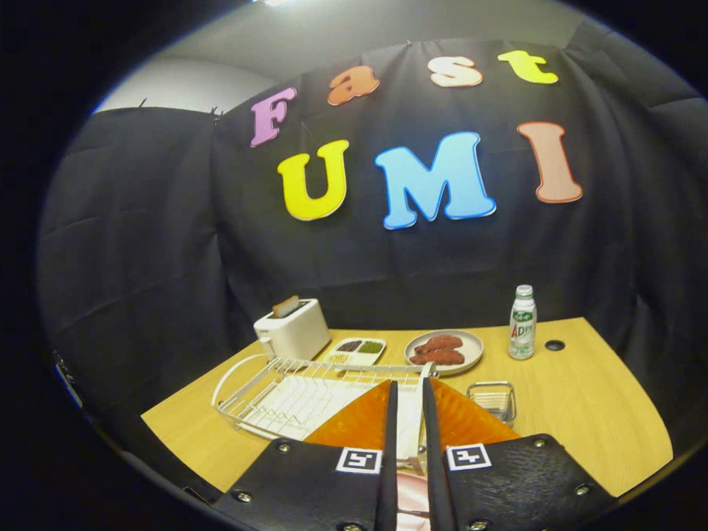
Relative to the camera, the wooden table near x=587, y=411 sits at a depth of 0.213 meters.
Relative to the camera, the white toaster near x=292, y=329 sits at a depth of 0.640 meters.
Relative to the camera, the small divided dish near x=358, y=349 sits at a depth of 0.677 meters.
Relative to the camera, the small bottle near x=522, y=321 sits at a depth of 0.429 meters.
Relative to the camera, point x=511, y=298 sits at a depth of 0.625 meters.
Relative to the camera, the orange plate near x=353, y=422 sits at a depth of 0.091 meters.
